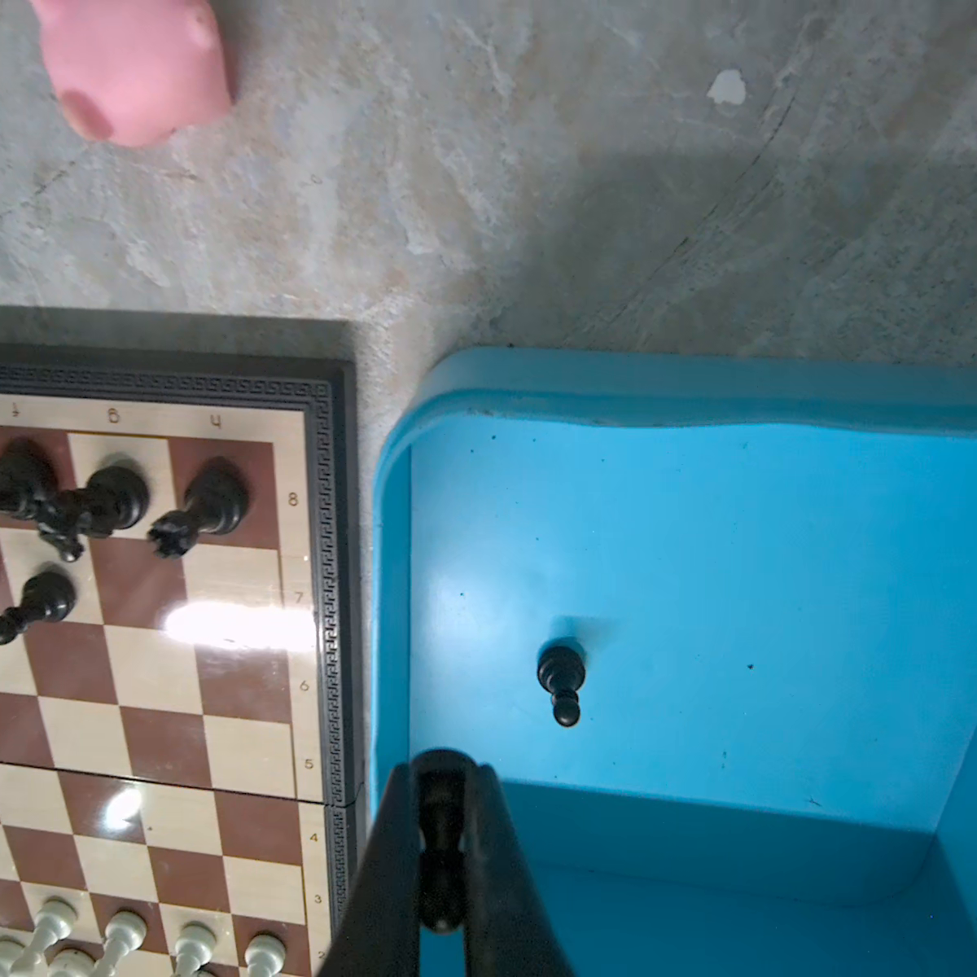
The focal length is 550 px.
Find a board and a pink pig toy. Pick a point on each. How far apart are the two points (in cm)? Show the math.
Board: pixel (111, 764), depth ≈ 20.2 cm
Pink pig toy: pixel (133, 55), depth ≈ 12.1 cm
Gap in the image plane ≈ 19.3 cm
Depth gap = 20.2 - 12.1 = 8.1 cm
Distance = √(gap in the image plane² + depth gap²) = √(19.3² + 8.1²) = 20.9 cm
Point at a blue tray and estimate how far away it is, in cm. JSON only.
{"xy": [866, 575], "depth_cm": 16.4}
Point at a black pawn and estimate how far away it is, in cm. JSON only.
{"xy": [46, 592], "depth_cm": 17.3}
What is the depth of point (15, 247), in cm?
16.3
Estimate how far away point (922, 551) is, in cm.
16.0
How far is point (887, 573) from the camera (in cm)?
16.3
